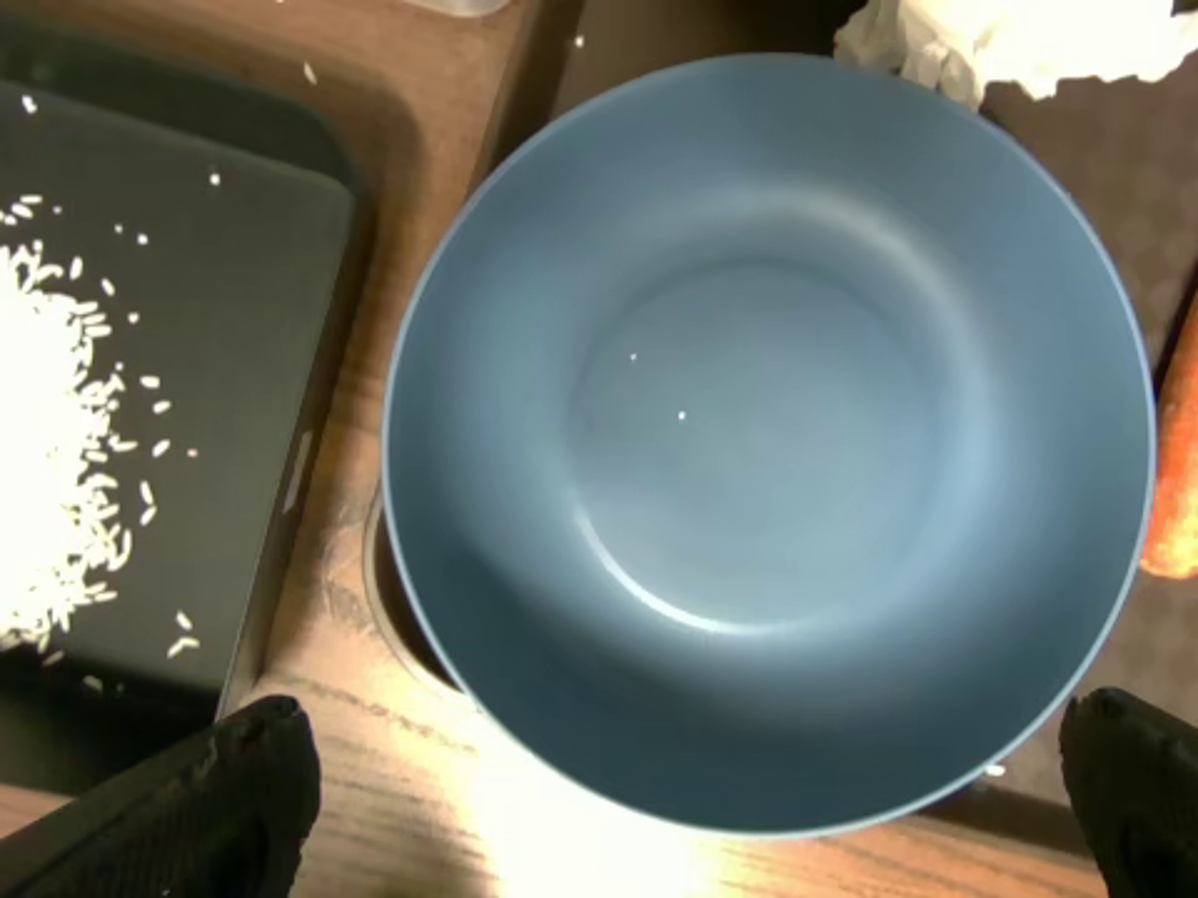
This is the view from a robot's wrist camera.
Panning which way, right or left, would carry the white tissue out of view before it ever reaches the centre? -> Left
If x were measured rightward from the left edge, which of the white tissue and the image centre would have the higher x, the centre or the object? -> The object
